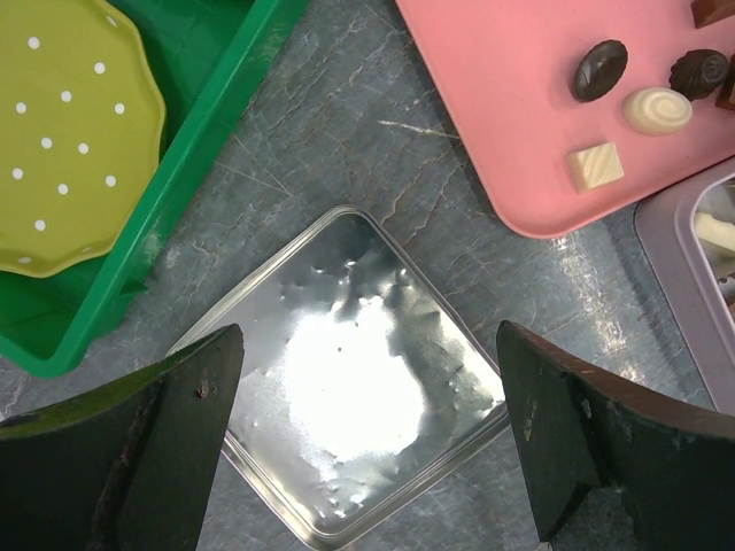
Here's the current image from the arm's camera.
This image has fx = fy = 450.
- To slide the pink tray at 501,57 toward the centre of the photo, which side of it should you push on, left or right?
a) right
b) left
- a)
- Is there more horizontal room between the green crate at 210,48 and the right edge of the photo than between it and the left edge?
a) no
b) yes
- b)
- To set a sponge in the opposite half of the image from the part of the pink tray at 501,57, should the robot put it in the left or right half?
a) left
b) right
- a)
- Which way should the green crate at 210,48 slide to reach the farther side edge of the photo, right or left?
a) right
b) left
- a)
